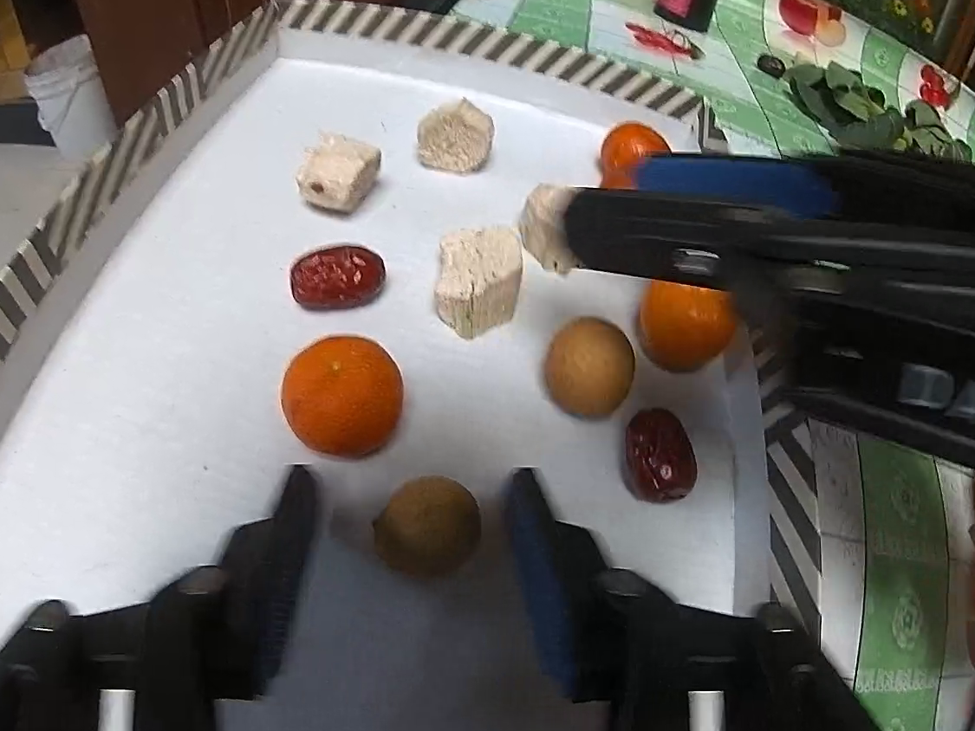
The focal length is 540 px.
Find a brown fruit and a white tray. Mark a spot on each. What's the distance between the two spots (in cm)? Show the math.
Brown fruit: pixel (427, 525), depth ≈ 11.3 cm
White tray: pixel (156, 274), depth ≈ 16.2 cm
Difference in the image plane ≈ 10.9 cm
Depth difference = 16.2 − 11.3 = 4.9 cm
Straight-line distance = √(difference in the image plane² + depth difference²) = √(10.9² + 4.9²) = 12.0 cm
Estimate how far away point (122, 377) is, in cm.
14.0
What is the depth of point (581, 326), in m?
0.14
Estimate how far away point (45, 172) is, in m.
1.42
